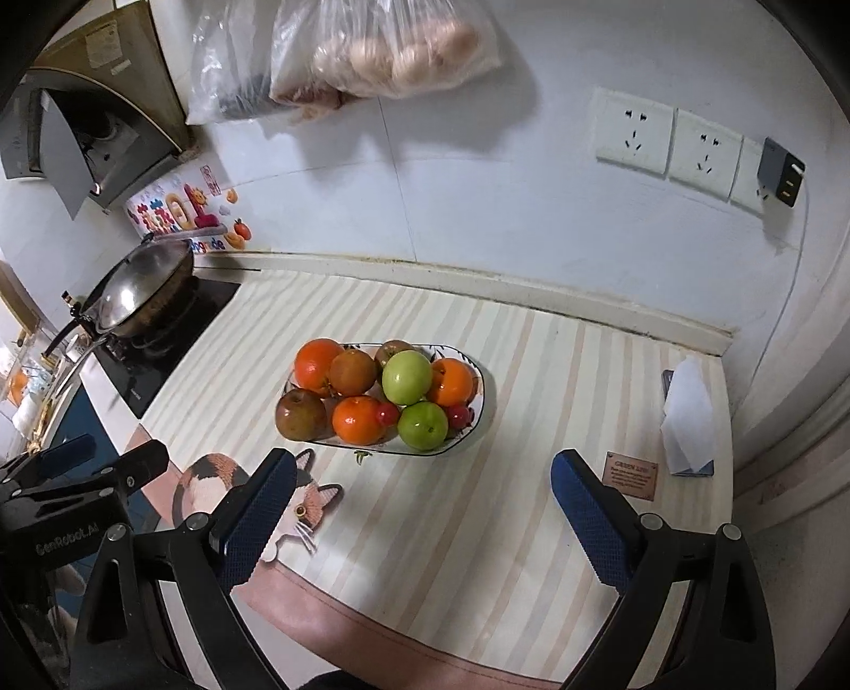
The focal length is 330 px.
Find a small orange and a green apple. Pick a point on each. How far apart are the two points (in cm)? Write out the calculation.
Small orange: pixel (355, 422), depth ≈ 35.3 cm
Green apple: pixel (423, 422), depth ≈ 33.6 cm
Offset across the image ≈ 7.5 cm
Depth offset = 35.3 - 33.6 = 1.7 cm
Straight-line distance = √(offset across the image² + depth offset²) = √(7.5² + 1.7²) = 7.7 cm
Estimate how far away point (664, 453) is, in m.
0.32
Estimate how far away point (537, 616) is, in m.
0.24
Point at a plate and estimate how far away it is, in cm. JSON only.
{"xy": [393, 446], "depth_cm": 36.6}
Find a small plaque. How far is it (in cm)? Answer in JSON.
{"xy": [630, 475], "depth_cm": 31.1}
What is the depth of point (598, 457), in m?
0.33
